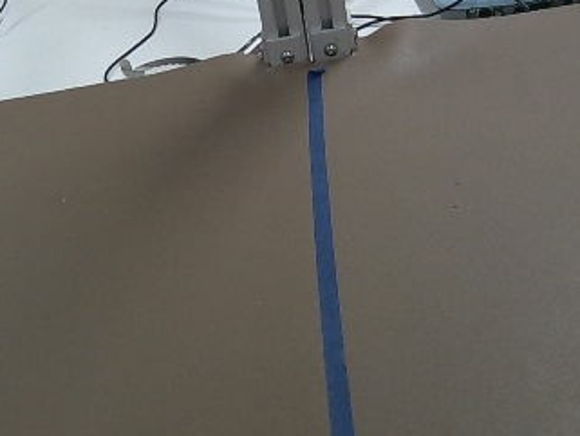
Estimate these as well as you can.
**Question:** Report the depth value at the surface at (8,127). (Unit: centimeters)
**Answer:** 67.4 centimeters

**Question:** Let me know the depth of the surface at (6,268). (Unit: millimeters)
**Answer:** 529 millimeters

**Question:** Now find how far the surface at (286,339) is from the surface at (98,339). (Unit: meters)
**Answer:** 0.108 meters

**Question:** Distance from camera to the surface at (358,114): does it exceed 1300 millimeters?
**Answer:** nope

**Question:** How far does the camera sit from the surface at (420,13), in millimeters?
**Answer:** 855 millimeters

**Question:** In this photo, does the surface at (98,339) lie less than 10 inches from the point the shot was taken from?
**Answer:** nope

